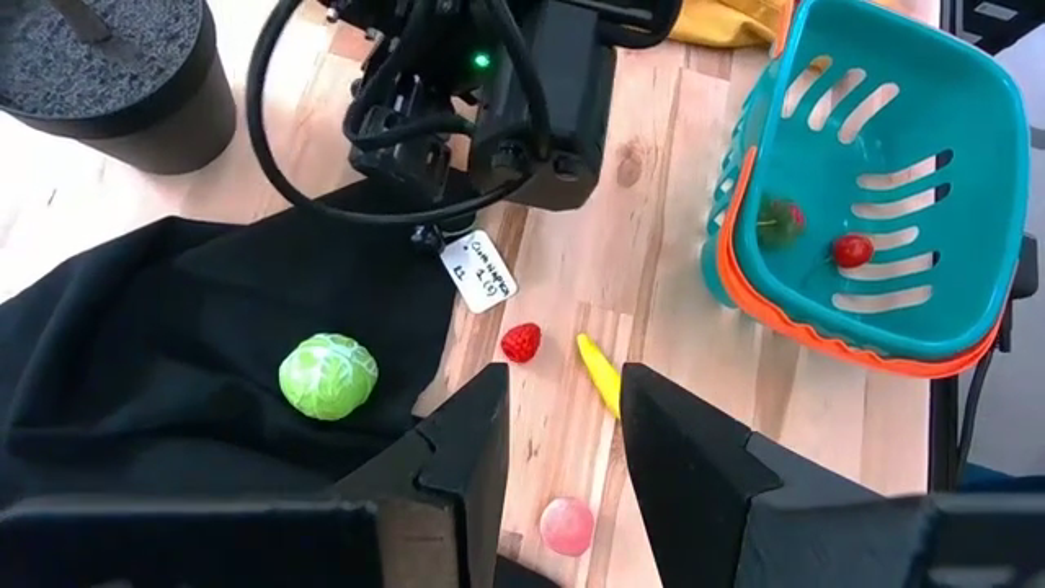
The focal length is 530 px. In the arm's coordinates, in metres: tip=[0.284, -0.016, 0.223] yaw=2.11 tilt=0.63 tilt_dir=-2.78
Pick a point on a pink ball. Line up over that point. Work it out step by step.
Pink ball: at (567, 523)
Going straight down, the gripper lands at: (497, 426)
Gap right in the picture ≈ 0.042 m
Gap up in the picture ≈ -0.057 m
Picture right, in the arm's axes = (cos(yaw), sin(yaw)) = (cos(2.11), sin(2.11)) = (-0.513, 0.858)
Picture up, in the arm's axes = (-sin(yaw), cos(yaw)) = (-0.858, -0.513)
Move = gap right × picture right + gap up × picture up = 0.042 × (-0.513, 0.858) + (-0.057) × (-0.858, -0.513) = (0.027, 0.065) m
Goal = tip + move = (0.284, -0.016) + (0.027, 0.065) = (0.311, 0.049) m
Length of the move = √(0.027² + 0.065²) = 0.070 m
Lined up to begin with (within 0.02 m)? 0.070 ≥ 0.02, so no
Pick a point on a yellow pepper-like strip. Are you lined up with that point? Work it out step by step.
Yellow pepper-like strip: at (600, 373)
Going straight down, the gripper lands at: (497, 426)
Gap right in the picture ≈ 0.065 m
Gap up in the picture ≈ 0.033 m
Picture right, in the arm's axes = (cos(yaw), sin(yaw)) = (cos(2.11), sin(2.11)) = (-0.513, 0.858)
Picture up, in the arm's axes = (-sin(yaw), cos(yaw)) = (-0.858, -0.513)
Move = gap right × picture right + gap up × picture up = 0.065 × (-0.513, 0.858) + 0.033 × (-0.858, -0.513) = (-0.062, 0.039) m
Goal = tip + move = (0.284, -0.016) + (-0.062, 0.039) = (0.222, 0.023) m
Length of the move = √((-0.062)² + 0.039²) = 0.073 m
Lined up (within 0.02 m)? 0.073 ≥ 0.02, so no
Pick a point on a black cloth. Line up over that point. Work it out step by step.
Black cloth: at (147, 327)
Going straight down, the gripper lands at: (497, 426)
Gap right in the picture ≈ -0.205 m
Gap up in the picture ≈ 0.054 m
Picture right, in the arm's axes = (cos(yaw), sin(yaw)) = (cos(2.11), sin(2.11)) = (-0.513, 0.858)
Picture up, in the arm's axes = (-sin(yaw), cos(yaw)) = (-0.858, -0.513)
Move = gap right × picture right + gap up × picture up = -0.205 × (-0.513, 0.858) + 0.054 × (-0.858, -0.513) = (0.059, -0.204) m
Goal = tip + move = (0.284, -0.016) + (0.059, -0.204) = (0.343, -0.220) m
Length of the move = √(0.059² + (-0.204)²) = 0.212 m
Lined up to begin with (within 0.02 m)? 0.212 ≥ 0.02, so no
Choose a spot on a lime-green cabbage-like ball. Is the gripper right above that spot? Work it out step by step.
Lime-green cabbage-like ball: at (329, 374)
Going straight down, the gripper lands at: (497, 426)
Gap right in the picture ≈ -0.096 m
Gap up in the picture ≈ 0.026 m
Picture right, in the arm's axes = (cos(yaw), sin(yaw)) = (cos(2.11), sin(2.11)) = (-0.513, 0.858)
Picture up, in the arm's axes = (-sin(yaw), cos(yaw)) = (-0.858, -0.513)
Move = gap right × picture right + gap up × picture up = -0.096 × (-0.513, 0.858) + 0.026 × (-0.858, -0.513) = (0.027, -0.096) m
Goal = tip + move = (0.284, -0.016) + (0.027, -0.096) = (0.311, -0.112) m
Length of the move = √(0.027² + (-0.096)²) = 0.100 m
Lined up (within 0.02 m)? 0.100 ≥ 0.02, so no
